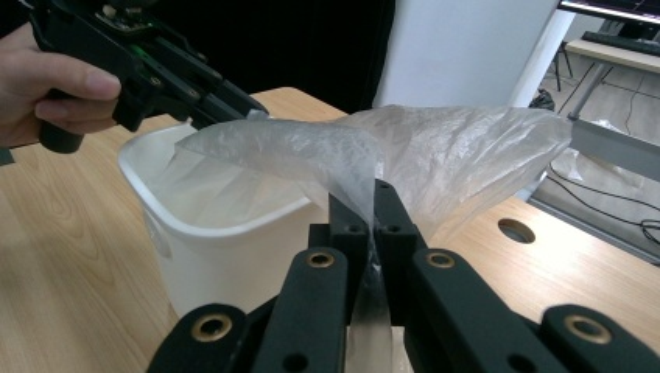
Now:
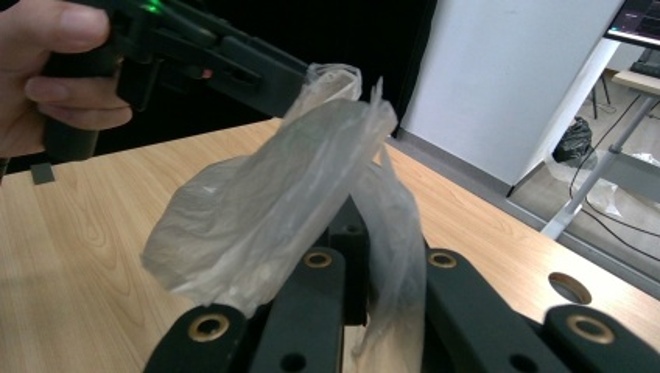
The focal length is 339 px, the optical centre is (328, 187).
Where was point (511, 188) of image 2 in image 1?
hidden
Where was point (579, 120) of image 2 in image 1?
[543, 92]
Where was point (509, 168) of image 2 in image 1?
hidden
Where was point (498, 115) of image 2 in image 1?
[465, 90]
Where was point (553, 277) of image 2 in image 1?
[502, 223]
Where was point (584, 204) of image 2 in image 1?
[549, 171]
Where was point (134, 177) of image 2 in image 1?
[98, 156]
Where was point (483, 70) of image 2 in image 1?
[448, 46]
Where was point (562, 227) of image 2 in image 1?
[529, 194]
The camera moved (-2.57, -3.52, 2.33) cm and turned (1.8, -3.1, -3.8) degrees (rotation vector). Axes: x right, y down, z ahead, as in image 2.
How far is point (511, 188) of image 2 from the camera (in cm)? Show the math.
Same point in image 1: hidden, so can't triangulate
Estimated depth ≈ 177.3 cm
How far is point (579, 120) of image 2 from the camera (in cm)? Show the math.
Same point in image 1: (543, 92)
Lens distortion: small
Without the rotation = (543, 92) rotated by (-1.8, 3.1, 3.8) degrees = (574, 116)
Parallax in x = 574 − 579 = -5 px, too small to triangulate
Estimated depth ≈ 223.9 cm
